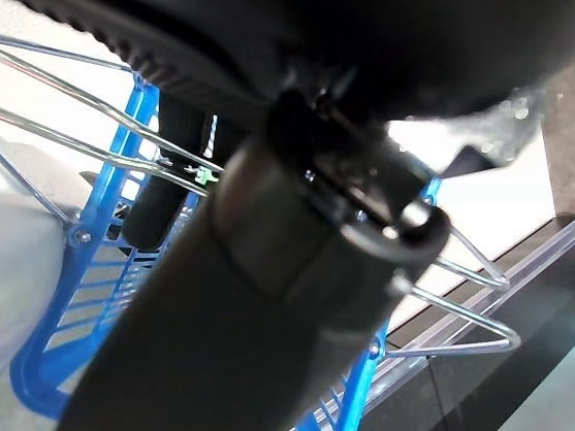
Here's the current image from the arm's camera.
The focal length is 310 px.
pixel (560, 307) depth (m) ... 0.784
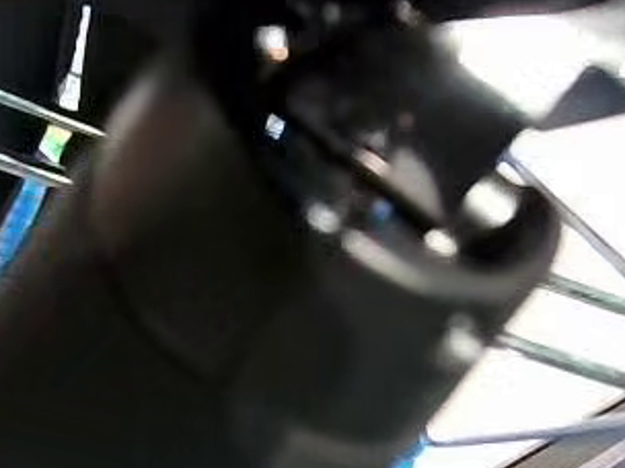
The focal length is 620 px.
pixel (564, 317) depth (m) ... 0.889
